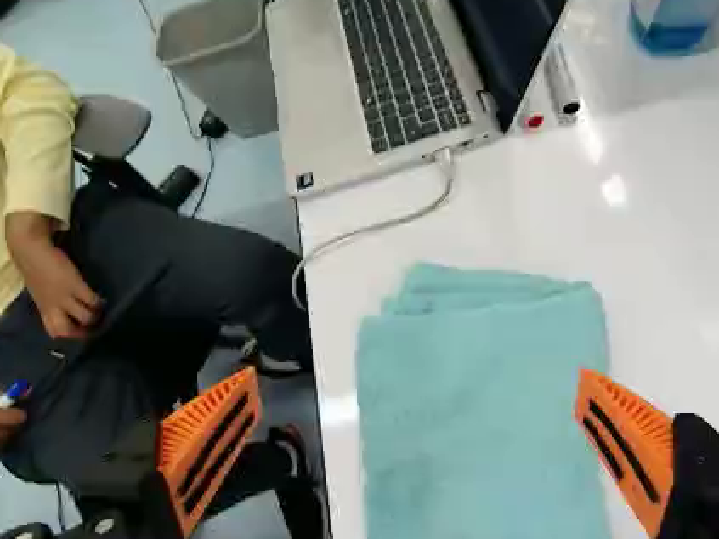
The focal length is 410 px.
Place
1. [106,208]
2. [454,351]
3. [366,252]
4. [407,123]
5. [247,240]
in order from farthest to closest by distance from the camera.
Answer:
[106,208] → [247,240] → [407,123] → [366,252] → [454,351]

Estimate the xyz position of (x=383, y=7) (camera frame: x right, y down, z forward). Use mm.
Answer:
(31, -316, 507)

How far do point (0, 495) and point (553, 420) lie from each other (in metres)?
1.760

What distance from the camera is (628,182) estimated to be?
33.6 centimetres

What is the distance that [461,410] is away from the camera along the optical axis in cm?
28.4

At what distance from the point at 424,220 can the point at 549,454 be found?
0.737 feet

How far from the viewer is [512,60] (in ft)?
1.192

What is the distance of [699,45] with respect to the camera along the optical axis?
14.48 inches

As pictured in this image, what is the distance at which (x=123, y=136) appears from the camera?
2.207 feet

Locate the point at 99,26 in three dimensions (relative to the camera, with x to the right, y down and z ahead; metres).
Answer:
(-1.298, -1.222, 2.263)

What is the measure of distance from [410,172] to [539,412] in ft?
0.834

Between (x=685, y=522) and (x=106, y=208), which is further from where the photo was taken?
(x=106, y=208)

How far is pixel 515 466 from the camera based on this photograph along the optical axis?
0.261m

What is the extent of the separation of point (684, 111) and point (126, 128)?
73.2 cm

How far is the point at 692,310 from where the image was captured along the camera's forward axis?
0.280 m

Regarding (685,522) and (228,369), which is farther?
(228,369)

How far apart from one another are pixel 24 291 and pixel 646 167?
0.840 metres

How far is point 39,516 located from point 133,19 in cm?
217.0

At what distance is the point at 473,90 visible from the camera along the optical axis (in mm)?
414

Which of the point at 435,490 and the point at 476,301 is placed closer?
the point at 435,490

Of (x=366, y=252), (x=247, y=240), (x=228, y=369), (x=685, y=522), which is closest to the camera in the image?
(x=685, y=522)

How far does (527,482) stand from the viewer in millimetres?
256

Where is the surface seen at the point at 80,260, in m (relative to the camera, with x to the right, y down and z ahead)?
(-0.428, -0.011, 0.689)
